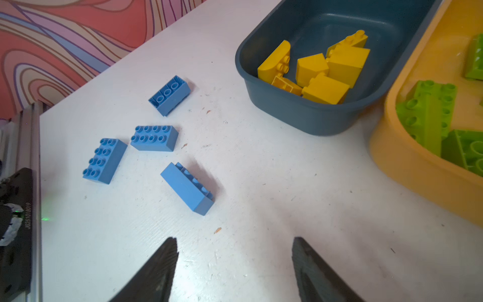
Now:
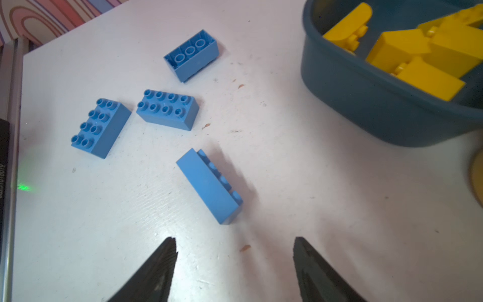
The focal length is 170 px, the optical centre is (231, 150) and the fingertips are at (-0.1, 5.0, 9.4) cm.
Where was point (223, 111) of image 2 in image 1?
[196, 133]
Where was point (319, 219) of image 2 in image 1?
[269, 199]
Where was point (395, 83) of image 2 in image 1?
[299, 100]
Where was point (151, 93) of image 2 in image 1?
[140, 128]
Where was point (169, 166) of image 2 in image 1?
[158, 181]
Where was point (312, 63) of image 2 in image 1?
[249, 89]
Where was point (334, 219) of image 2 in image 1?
[280, 197]
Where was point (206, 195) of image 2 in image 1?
[184, 195]
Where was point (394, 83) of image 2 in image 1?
[298, 100]
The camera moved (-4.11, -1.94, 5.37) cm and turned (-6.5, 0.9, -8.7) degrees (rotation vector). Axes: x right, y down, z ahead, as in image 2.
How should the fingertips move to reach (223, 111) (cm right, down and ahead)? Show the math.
Match in image 1: (196, 133)
Lens distortion: small
Without the rotation = (196, 133) rotated by (6.5, -0.9, 8.7) degrees = (197, 108)
Shift in x = 197 - 223 = -26 px
Pixels from centre = 197 - 231 = -34 px
Depth = (focal length * move right - pixels from centre * move ahead) / shift = (170 * (-4.11) - (-34) * 5.37) / (-26) = (-698.7 - (-182.58)) / (-26) = -516.12 / (-26) = 19.9 cm
Right of the camera ≈ -1.0 cm
Down from the camera ≈ -4.2 cm
From the fingertips = (right, down, depth) - fingertips = (-1.0, -4.2, 19.9) - (-0.1, 5.0, 9.4) = (-0.9, -9.2, 10.5) cm
If I closed now, would that point be between the fingertips? no
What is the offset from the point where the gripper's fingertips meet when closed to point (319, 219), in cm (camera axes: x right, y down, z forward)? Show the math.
Match in image 1: (269, 199)
Lens distortion: small
Without the rotation = (269, 199) rotated by (6.5, -0.9, 8.7) degrees = (259, 183)
Shift in x = 259 - 319 = -60 px
Pixels from centre = 259 - 231 = 28 px
Depth = (focal length * move right - pixels from centre * move ahead) / shift = (170 * (-4.11) - 28 * 5.37) / (-60) = (-698.7 - 150.36) / (-60) = -849.06 / (-60) = 14.2 cm
Right of the camera ≈ 7.4 cm
Down from the camera ≈ 5.5 cm
From the fingertips = (right, down, depth) - fingertips = (7.4, 5.5, 14.2) - (-0.1, 5.0, 9.4) = (7.5, 0.5, 4.8) cm
If I closed now, would that point be between the fingertips? no
